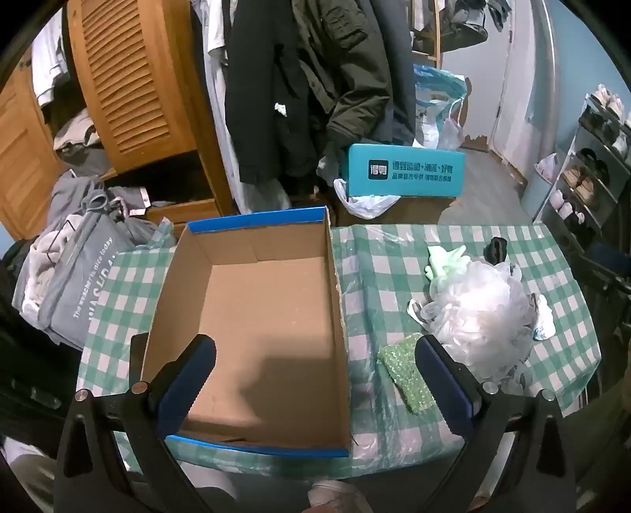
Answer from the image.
How far from the camera would you say the pale green glove near x=446, y=257 is?
=> ~393 mm
What is the depth value of the empty cardboard box near x=260, y=316?
=> ~363 mm
What's the range from the camera to the green-checked tablecloth near x=379, y=253?
=> ~406 mm
Range to the dark sock near x=497, y=249?
=> ~373 mm
